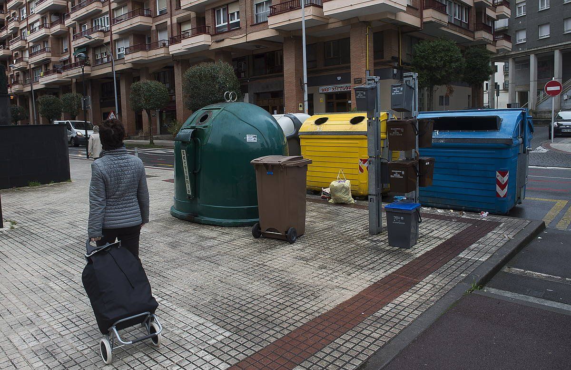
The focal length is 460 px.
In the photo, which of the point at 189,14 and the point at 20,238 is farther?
the point at 189,14

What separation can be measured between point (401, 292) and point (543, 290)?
66.1 inches

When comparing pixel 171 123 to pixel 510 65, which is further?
pixel 510 65

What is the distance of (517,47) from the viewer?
51406 mm

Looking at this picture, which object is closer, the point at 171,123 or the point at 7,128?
the point at 7,128

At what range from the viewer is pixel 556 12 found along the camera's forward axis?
152 feet

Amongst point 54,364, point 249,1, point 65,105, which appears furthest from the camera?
point 65,105

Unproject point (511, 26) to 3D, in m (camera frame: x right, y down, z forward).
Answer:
(25.59, -17.84, 51.81)

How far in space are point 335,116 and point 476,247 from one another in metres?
5.33

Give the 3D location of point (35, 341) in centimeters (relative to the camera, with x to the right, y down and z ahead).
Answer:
(-223, 139, 409)

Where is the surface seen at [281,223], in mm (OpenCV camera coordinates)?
(-61, 578, 6910)

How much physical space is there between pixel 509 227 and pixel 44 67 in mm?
68877

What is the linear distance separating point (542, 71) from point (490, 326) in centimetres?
5550

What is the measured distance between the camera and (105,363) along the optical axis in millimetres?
3684

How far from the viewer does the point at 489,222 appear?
312 inches

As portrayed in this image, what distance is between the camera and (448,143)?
8.77m

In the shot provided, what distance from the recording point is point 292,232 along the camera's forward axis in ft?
22.7

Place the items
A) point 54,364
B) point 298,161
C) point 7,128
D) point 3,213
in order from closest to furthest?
point 54,364 → point 298,161 → point 3,213 → point 7,128

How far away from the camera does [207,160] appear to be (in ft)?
25.7

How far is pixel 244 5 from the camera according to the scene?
109 ft

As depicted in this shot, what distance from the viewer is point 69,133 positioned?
37656 mm

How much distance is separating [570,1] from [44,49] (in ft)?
204

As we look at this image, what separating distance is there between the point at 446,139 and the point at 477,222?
175 cm
